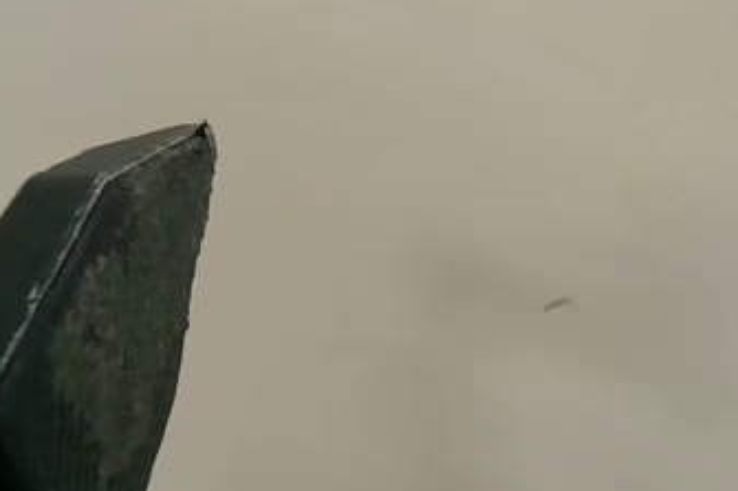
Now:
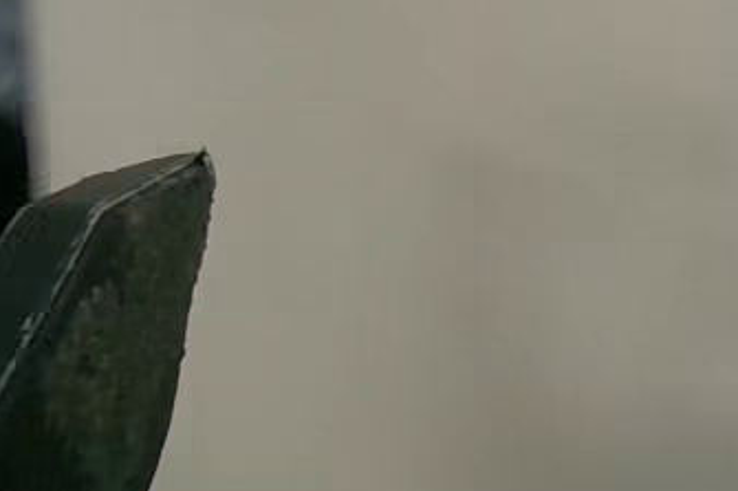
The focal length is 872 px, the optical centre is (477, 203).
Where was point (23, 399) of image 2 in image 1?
on the gripper
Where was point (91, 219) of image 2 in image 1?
on the gripper
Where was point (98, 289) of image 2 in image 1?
on the gripper
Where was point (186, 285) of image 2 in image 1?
on the gripper
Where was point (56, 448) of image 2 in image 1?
on the gripper
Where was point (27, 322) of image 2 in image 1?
on the gripper
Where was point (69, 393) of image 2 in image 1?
on the gripper
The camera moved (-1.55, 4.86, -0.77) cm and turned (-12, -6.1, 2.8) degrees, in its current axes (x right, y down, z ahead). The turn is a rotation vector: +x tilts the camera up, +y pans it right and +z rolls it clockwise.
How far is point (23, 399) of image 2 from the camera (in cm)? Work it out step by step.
Same point in image 1: it moves with the camera, so can't triangulate
Depth ≈ 5.8 cm
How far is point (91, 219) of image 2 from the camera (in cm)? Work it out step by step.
Same point in image 1: it moves with the camera, so can't triangulate
Depth ≈ 7.0 cm
